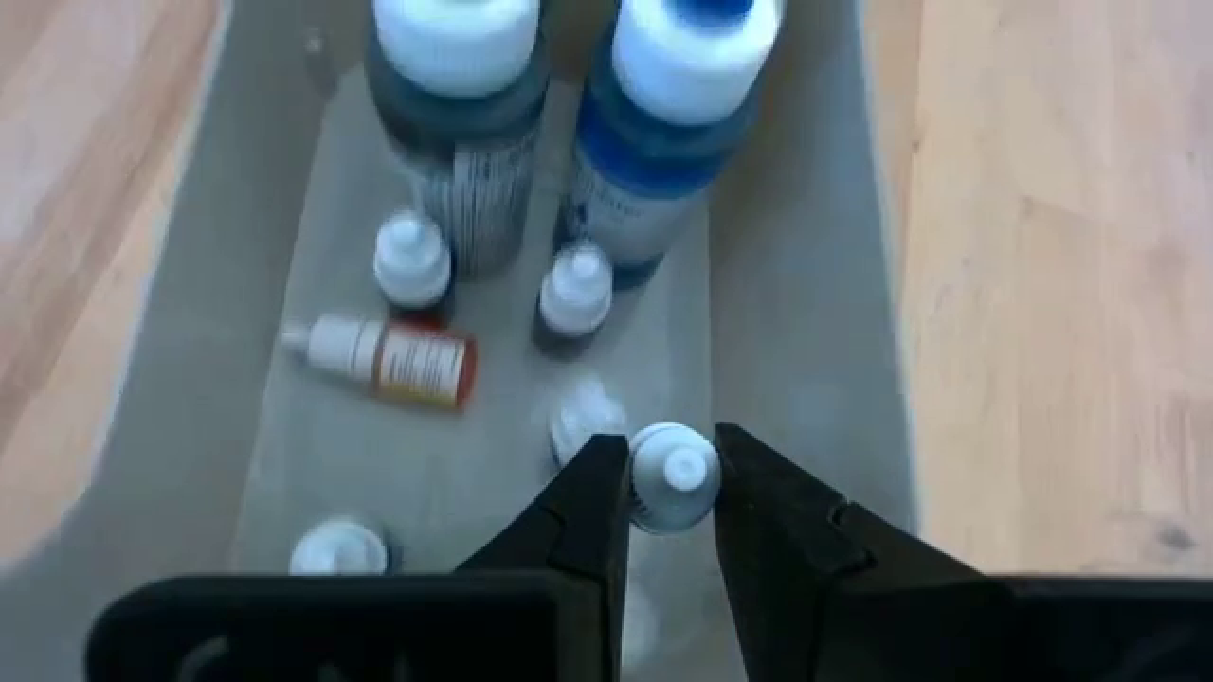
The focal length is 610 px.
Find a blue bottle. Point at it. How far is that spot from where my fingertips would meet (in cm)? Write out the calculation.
Where the fingertips would meet: at (669, 449), depth ≈ 10.9 cm
Blue bottle: at (668, 101), depth ≈ 10.6 cm
Ahead = object depth - fingertip depth = 10.6 - 10.9 = -0.3 cm
Right of the fingertips ≈ 0.0 cm
Down from the fingertips ≈ -6.1 cm
Distance = √(ahead² + right² + down²) = √((-0.3)² + 0.0² + (-6.1)²) = 6.1 cm
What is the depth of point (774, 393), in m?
0.150
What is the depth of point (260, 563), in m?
0.148
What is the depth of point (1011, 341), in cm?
21.5
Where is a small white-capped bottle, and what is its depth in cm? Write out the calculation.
Location: (675, 461)
Opposite edges: (673, 422), (677, 530)
Apparent span = √((677 - 673)² + (530 - 422)²) = 108 px
Physical span ≈ 1.7 cm
Depth = focal length · physical span / apparent span = 610 · 1.7 / 108 = 9.6 cm
